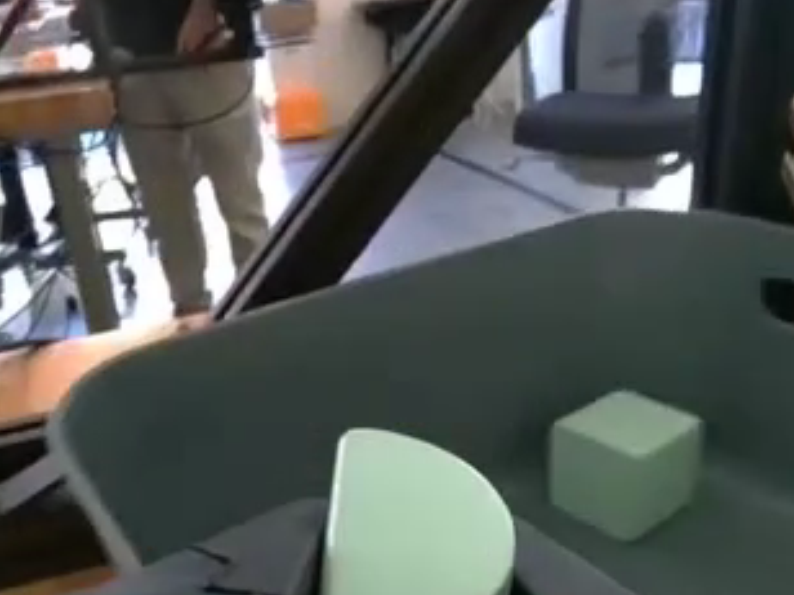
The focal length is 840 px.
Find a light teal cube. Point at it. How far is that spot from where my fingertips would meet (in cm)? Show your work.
Where the fingertips would meet: pixel (392, 546), depth ≈ 11.0 cm
Light teal cube: pixel (625, 444), depth ≈ 23.8 cm
Ahead = object depth - fingertip depth = 23.8 - 11.0 = 12.8 cm
Right of the fingertips ≈ 7.8 cm
Down from the fingertips ≈ -0.6 cm
Total distance = sqrt(ahead^2 + right^2 + down^2) = sqrt(12.8^2 + 7.8^2 + (-0.6)^2) = 15.0 cm
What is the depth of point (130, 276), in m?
2.719
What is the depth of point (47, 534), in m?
0.256
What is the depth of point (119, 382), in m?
0.198
